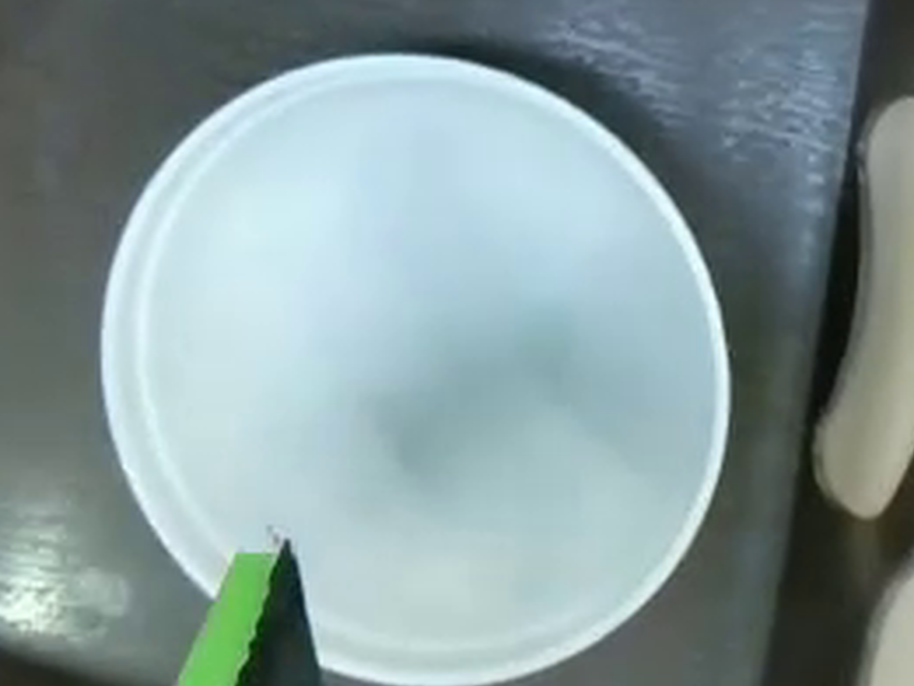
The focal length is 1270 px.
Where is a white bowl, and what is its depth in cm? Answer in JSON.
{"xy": [411, 313], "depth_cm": 25.6}
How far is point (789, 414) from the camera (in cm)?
26.8
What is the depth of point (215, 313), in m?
0.235
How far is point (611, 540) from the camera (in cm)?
22.9
